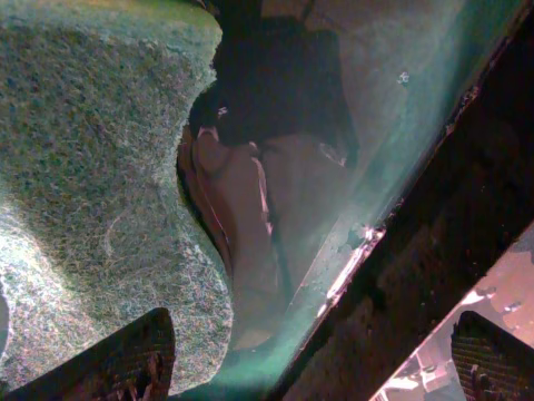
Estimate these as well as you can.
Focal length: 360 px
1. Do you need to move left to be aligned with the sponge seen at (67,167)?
yep
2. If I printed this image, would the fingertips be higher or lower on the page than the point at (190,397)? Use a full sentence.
The fingertips are higher in the image.
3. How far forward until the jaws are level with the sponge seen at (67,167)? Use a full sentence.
The fingertips would come level with the sponge seen at (67,167) after a forward move of 19 mm.
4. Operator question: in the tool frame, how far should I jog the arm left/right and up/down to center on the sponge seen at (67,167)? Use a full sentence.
The gripper should go 64 mm to the left and 38 mm up.
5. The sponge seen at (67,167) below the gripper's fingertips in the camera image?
Nope.
